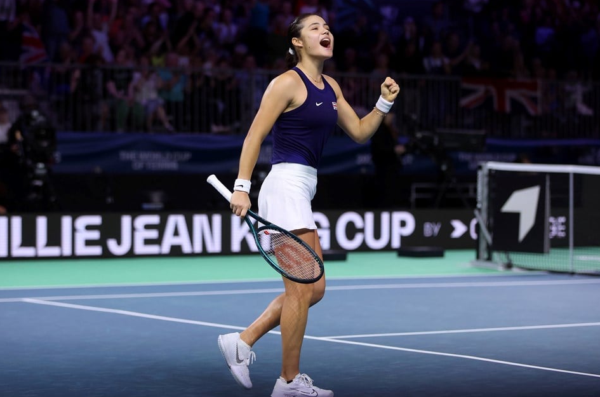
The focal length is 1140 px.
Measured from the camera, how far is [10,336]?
8585mm

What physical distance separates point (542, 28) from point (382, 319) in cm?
1542

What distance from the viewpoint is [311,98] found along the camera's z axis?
6259 mm

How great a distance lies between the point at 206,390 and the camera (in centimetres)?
642

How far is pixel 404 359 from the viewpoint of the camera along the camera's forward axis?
7.52 meters

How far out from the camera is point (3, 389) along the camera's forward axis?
6.40 meters

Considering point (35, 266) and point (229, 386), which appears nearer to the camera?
point (229, 386)

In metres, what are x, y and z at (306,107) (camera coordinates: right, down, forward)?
(0.03, -0.50, 6.23)

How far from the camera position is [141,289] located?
1212 centimetres

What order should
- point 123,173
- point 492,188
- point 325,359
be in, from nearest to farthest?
point 325,359
point 492,188
point 123,173

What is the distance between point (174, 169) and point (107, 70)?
1.86 meters

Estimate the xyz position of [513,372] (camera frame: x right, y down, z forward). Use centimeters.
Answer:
(132, 108, 703)

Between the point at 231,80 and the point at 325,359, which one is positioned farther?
the point at 231,80

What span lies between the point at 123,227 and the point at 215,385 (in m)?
9.43

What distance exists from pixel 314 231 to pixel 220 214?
399 inches

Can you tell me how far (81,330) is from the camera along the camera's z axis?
8.90 metres

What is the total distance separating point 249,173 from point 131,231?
32.8 ft

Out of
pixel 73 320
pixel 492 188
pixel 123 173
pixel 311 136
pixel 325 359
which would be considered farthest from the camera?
pixel 123 173

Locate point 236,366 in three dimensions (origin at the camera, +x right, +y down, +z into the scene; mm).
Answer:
(-355, 937, 6353)

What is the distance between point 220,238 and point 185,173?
2087 mm

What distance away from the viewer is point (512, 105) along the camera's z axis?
823 inches

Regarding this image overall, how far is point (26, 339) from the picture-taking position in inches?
332
